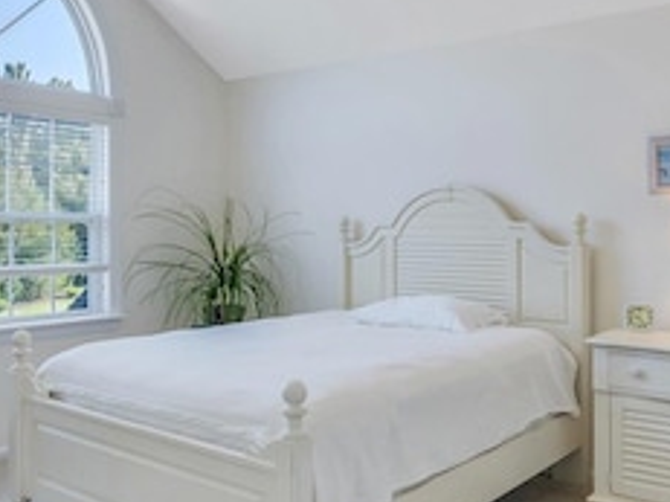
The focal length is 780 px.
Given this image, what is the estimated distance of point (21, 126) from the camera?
14.3ft

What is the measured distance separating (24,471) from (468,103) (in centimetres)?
287

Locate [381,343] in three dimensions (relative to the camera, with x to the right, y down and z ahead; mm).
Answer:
(199, 398, 3408)

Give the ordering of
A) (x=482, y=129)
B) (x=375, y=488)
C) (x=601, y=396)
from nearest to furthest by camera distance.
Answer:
(x=375, y=488) < (x=601, y=396) < (x=482, y=129)

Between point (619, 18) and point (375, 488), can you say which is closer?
point (375, 488)

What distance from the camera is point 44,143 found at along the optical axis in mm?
4476

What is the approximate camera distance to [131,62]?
192 inches

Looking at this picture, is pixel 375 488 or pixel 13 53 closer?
pixel 375 488

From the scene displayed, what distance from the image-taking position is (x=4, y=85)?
421 cm

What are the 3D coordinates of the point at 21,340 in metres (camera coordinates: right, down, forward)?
(-1.28, 0.36, 3.15)

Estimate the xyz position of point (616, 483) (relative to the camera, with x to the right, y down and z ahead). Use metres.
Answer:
(1.20, 0.98, 3.38)

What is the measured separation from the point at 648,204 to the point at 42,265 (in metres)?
3.30

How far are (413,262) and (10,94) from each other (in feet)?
8.02

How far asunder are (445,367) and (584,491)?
134cm

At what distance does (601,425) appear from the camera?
3.41 metres

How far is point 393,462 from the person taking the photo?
255cm

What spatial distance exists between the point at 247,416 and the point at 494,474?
1.22 m

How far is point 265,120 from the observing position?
5271mm

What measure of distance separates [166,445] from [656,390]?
1988mm

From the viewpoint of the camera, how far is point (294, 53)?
16.2ft

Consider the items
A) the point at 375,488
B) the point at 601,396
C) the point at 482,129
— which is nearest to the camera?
the point at 375,488

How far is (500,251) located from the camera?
4.13m

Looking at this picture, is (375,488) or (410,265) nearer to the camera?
(375,488)
